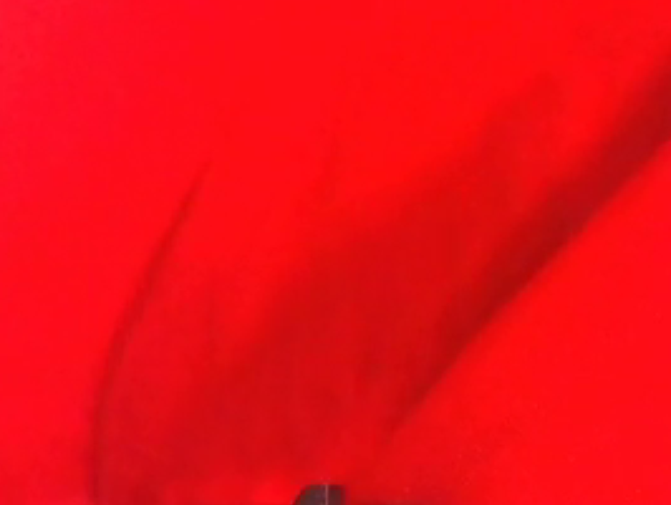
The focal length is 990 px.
Q: Estimate the true distance between the point at (437, 291) and the point at (134, 347). Report lengths in inches.
A: 2.2
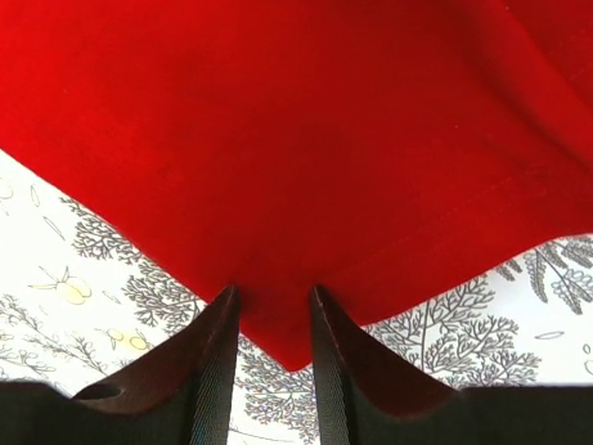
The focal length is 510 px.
Q: Estimate the true distance between the point at (351, 299) and the point at (175, 149). Report lengths in inches.
A: 2.5
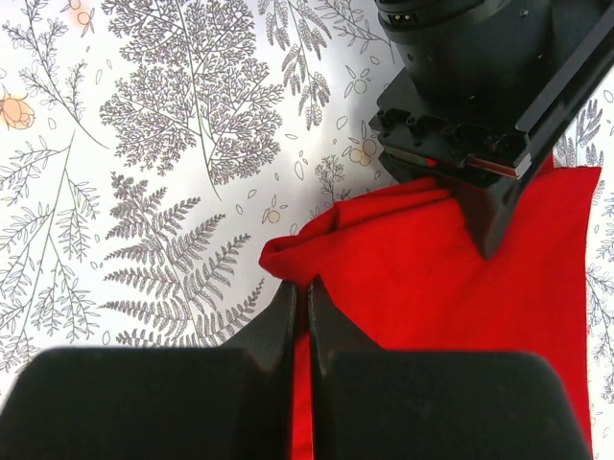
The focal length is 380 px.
Q: Estimate the true distance between the point at (461, 314) and the point at (592, 38). Report lengths in inches.
A: 5.4
